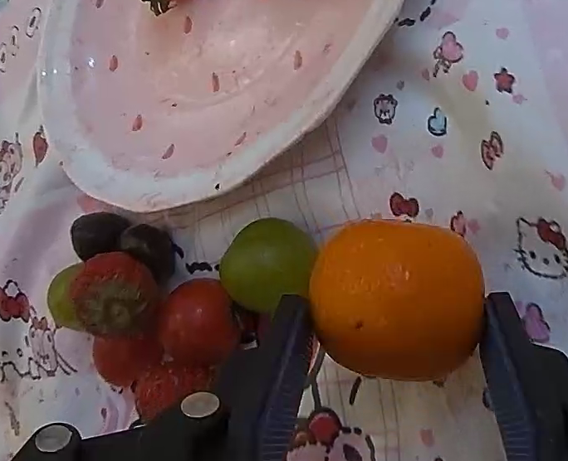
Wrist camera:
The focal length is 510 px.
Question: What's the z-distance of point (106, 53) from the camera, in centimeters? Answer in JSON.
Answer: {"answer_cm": 23.8}

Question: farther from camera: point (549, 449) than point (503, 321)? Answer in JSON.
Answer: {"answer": false}

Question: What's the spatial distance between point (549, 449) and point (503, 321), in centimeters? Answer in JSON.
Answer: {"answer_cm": 3.7}

